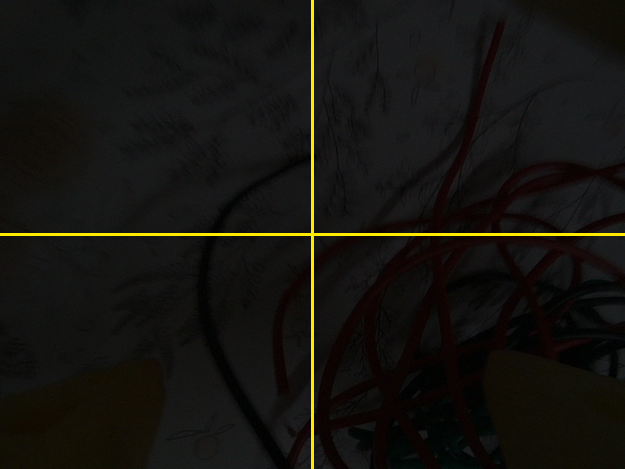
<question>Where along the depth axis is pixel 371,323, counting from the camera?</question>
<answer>~133 mm</answer>
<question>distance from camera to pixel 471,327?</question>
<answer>~150 mm</answer>
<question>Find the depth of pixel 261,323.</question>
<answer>~135 mm</answer>
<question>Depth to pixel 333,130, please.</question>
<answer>~141 mm</answer>
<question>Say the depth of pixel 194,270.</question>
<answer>~130 mm</answer>
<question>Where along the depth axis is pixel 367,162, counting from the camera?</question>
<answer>~143 mm</answer>
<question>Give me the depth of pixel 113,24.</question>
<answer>~127 mm</answer>
